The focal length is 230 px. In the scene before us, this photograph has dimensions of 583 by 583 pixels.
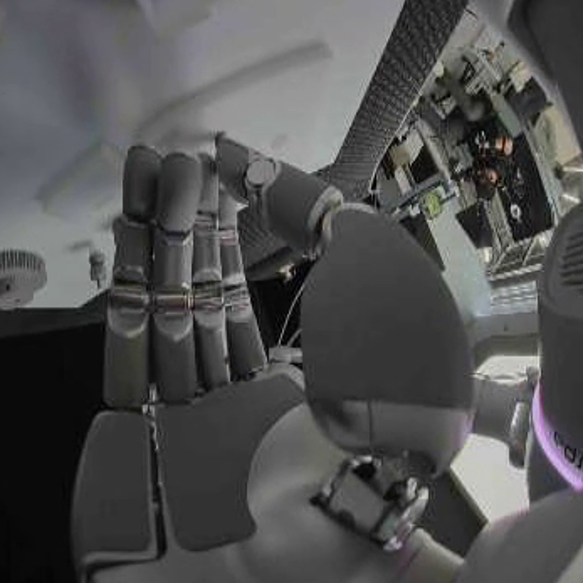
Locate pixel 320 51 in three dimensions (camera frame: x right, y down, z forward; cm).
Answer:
(1.9, -10.6, 9.7)

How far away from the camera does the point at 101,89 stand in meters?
0.054

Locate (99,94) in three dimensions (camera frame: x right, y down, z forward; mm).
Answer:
(-78, -61, 55)

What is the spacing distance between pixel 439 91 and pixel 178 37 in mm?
2970

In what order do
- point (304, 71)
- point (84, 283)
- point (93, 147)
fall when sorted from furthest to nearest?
point (84, 283), point (304, 71), point (93, 147)

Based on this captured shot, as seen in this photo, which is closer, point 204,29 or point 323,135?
point 204,29

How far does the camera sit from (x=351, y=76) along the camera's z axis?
13.0cm

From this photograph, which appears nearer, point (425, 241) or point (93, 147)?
point (93, 147)

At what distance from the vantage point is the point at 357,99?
161 mm

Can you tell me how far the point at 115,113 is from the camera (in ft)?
0.221

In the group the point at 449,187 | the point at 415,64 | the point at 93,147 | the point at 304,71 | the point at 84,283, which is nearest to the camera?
the point at 93,147

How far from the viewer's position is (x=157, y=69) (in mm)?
63

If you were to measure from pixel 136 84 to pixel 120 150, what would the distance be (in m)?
0.037

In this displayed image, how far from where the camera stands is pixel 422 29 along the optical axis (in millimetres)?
107

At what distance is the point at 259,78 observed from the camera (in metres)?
0.096

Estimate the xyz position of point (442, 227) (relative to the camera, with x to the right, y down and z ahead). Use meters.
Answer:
(2.366, -0.701, 3.039)

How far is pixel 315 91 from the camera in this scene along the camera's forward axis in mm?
128

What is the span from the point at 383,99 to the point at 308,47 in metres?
0.137

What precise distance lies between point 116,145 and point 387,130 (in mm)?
307

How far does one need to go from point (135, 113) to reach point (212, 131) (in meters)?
0.049

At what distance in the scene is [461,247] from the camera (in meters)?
2.982

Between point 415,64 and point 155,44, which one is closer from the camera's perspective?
point 155,44

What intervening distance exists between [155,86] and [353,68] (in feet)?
0.421
